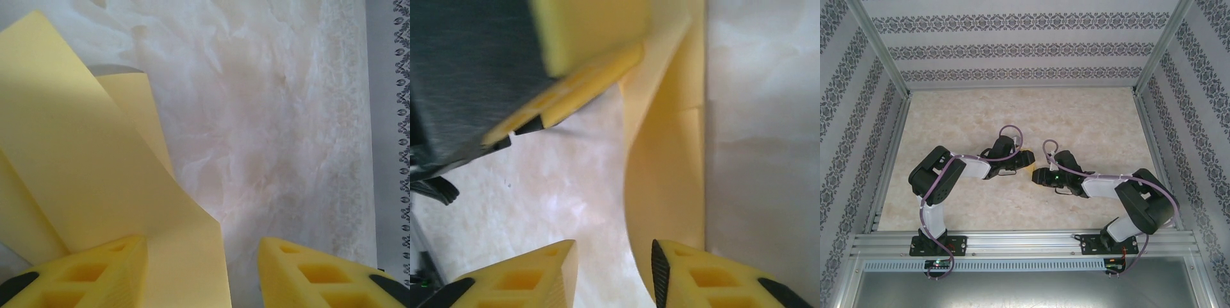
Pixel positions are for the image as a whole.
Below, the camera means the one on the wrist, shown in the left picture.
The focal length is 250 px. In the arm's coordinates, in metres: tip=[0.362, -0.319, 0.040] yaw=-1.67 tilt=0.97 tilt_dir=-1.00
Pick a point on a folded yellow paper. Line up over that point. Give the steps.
Folded yellow paper: at (97, 160)
Where the gripper would land: (186, 244)
Error right in the picture ~ -0.034 m
Error up in the picture ~ 0.032 m
Picture right, in the arm's axes = (cos(yaw), sin(yaw)) = (cos(-1.67), sin(-1.67)) = (-0.099, -0.995)
Picture up, in the arm's axes = (-sin(yaw), cos(yaw)) = (0.995, -0.099)
Move = error right * picture right + error up * picture up = -0.034 * (-0.099, -0.995) + 0.032 * (0.995, -0.099) = (0.035, 0.031) m
Target = tip + move = (0.362, -0.319) + (0.035, 0.031) = (0.397, -0.288) m
Length of the move = sqrt(0.035**2 + 0.031**2) = 0.047 m
Already lined up (within 0.02 m)? 0.047 >= 0.02, so no
